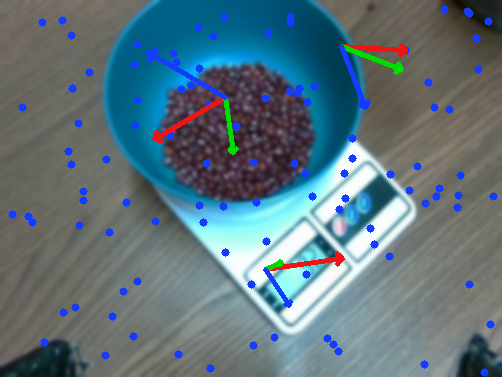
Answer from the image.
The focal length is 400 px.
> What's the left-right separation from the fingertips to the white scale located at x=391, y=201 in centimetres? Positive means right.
9.8
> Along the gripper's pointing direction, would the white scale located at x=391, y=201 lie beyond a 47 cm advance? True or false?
False.
